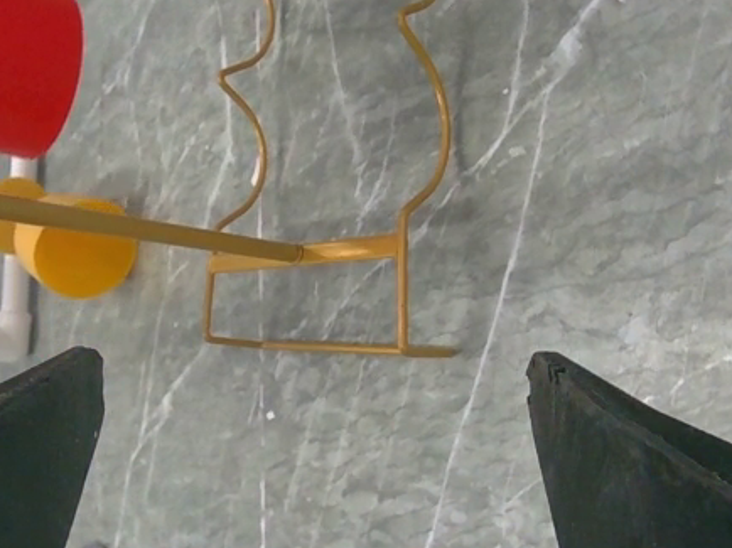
How far does the hand have to reach forward to get level with the gold rack at (x=383, y=247)? [cm] Number only.
16.3

how far is the gold rack at (x=383, y=247) off the gripper centerline, left or right? [cm] Number only. Positive means left.
-2.7

